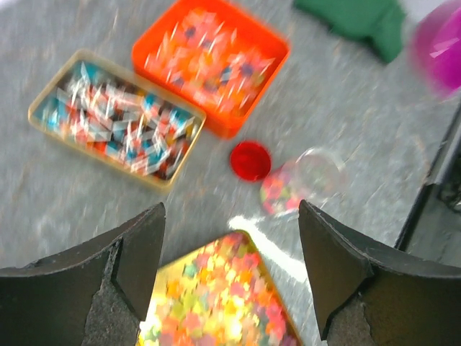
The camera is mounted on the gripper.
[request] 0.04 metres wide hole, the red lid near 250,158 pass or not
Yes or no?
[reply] No
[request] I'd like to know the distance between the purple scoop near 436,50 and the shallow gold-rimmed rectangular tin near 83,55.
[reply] Approximately 0.402 metres
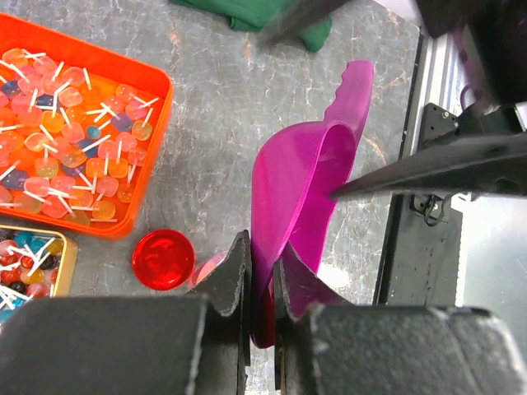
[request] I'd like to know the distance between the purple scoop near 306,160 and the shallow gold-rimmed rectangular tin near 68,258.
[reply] Approximately 0.269 metres
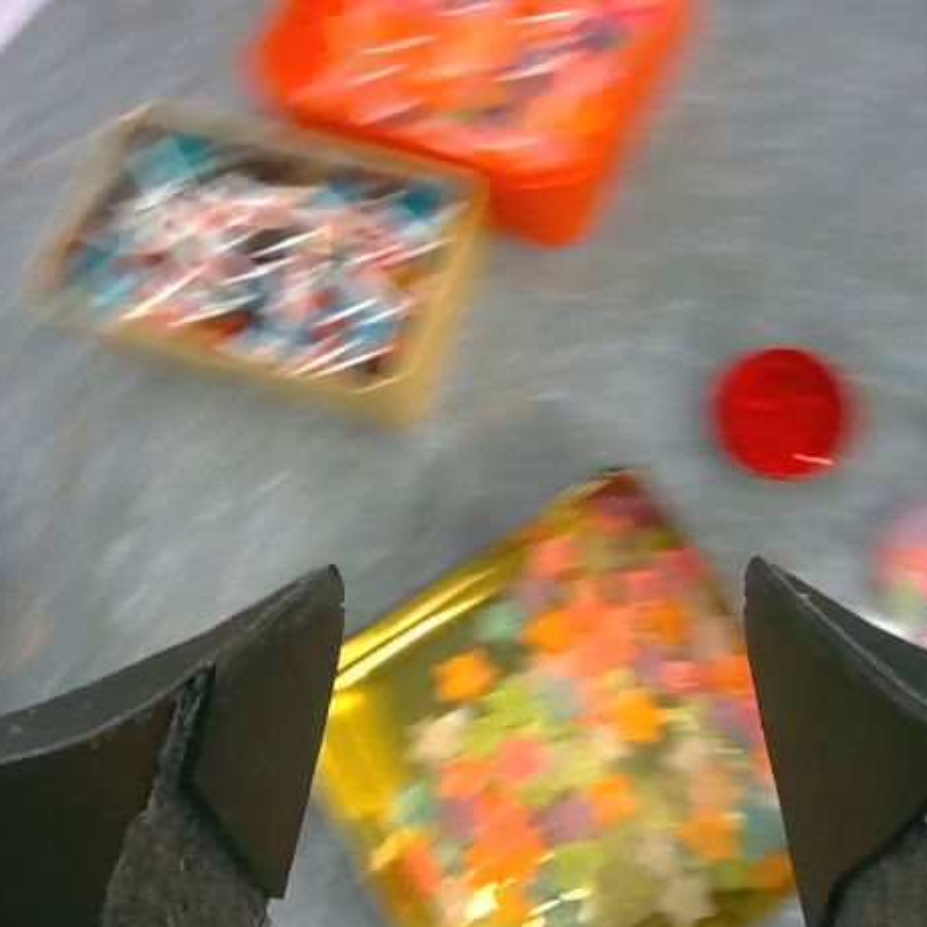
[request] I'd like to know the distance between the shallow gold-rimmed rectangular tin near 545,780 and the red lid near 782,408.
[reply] Approximately 0.200 metres
